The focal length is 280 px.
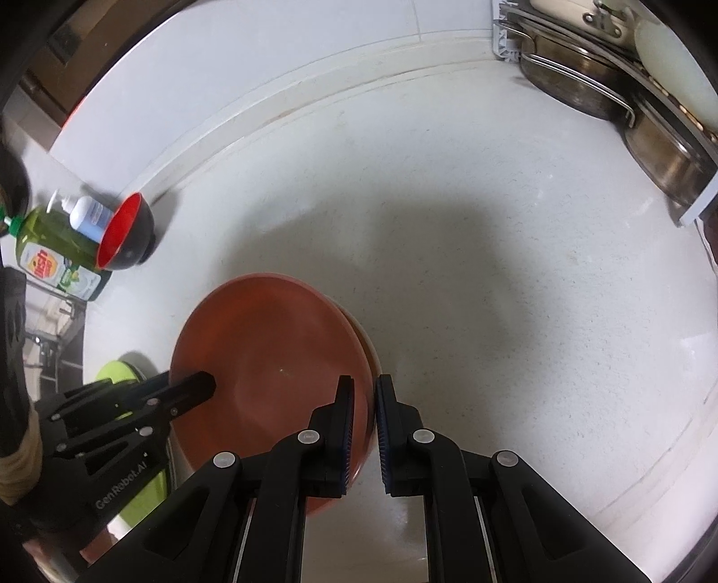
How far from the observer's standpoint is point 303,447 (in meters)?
0.07

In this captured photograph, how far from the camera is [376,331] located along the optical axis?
181 millimetres

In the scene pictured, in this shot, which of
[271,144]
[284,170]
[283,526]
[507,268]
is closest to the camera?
[283,526]

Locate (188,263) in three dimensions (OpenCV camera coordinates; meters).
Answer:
(-0.189, -0.048, 0.254)

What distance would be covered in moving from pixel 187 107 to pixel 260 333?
0.34 meters

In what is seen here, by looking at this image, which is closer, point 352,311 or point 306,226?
point 352,311

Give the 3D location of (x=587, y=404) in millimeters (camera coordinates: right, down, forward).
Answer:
(146, 63, 128)

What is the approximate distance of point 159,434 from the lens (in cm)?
8.7

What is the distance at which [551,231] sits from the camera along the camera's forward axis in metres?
0.17

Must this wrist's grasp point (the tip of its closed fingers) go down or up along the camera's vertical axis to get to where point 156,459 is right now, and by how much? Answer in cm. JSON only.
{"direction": "down", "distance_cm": 2.1}

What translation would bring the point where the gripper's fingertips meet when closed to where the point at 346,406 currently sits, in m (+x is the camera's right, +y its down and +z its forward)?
(-0.007, -0.001, -0.034)

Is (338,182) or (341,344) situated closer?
(341,344)

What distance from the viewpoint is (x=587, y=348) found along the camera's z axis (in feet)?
0.46

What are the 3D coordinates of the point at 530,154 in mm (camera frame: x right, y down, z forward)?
(159, -146, 197)

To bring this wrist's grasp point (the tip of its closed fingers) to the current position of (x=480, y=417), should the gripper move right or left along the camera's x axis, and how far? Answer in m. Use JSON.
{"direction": "right", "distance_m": 0.070}

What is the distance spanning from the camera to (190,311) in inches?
9.09

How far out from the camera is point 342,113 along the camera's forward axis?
27.7 centimetres

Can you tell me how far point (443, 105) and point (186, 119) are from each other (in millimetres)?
337

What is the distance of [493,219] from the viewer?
18.6cm

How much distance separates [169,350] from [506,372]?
0.29m

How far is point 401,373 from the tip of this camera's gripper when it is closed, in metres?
0.04

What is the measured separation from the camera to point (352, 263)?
20.2 centimetres

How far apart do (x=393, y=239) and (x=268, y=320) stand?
10.8cm

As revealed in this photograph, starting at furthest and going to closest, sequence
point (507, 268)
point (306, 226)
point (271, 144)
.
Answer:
point (271, 144) > point (306, 226) > point (507, 268)

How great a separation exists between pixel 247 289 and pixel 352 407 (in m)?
0.09

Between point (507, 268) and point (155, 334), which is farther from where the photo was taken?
point (155, 334)

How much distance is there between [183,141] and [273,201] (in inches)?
8.69
